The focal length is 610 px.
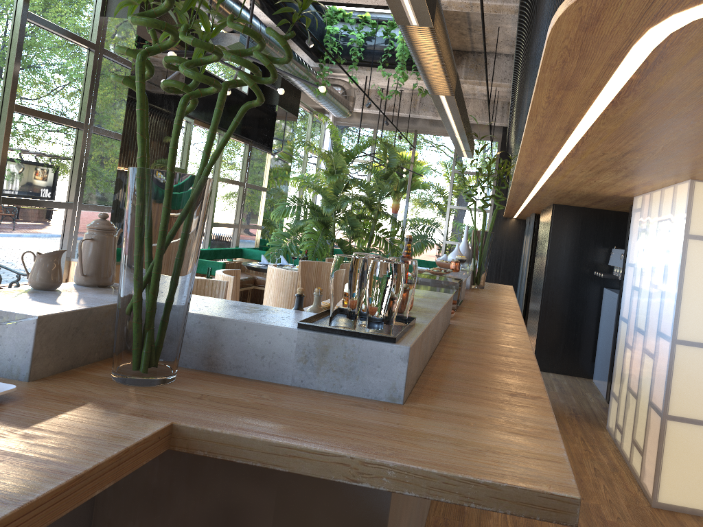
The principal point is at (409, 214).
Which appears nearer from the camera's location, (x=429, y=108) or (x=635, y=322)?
(x=635, y=322)

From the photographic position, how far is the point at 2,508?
84cm

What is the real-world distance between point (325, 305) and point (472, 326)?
2.49 feet

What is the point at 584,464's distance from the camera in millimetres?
4332

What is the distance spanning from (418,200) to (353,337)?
1246cm

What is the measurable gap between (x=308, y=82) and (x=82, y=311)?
13.6ft

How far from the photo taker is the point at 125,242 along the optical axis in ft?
4.78

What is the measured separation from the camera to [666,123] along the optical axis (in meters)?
2.32

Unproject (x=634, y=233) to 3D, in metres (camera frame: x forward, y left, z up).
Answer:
(5.16, -1.90, -0.16)

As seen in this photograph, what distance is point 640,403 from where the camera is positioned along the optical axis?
4277 mm

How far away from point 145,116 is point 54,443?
0.75 meters

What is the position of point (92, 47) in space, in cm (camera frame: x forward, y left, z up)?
(614, 320, 168)

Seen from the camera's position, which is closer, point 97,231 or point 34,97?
point 97,231

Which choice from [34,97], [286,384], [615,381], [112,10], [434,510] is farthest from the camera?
[112,10]

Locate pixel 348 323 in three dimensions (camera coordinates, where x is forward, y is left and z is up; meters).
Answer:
(1.69, 0.17, -0.30)

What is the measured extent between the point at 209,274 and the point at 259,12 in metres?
4.28

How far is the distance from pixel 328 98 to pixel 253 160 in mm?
1711

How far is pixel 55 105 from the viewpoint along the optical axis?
583 centimetres

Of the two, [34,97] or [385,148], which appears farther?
[385,148]

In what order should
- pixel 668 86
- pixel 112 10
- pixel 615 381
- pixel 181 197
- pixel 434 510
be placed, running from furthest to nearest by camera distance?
pixel 112 10 → pixel 615 381 → pixel 434 510 → pixel 668 86 → pixel 181 197

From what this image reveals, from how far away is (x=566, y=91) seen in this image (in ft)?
6.69

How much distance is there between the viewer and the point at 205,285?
3.14m

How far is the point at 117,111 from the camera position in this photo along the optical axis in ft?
20.3
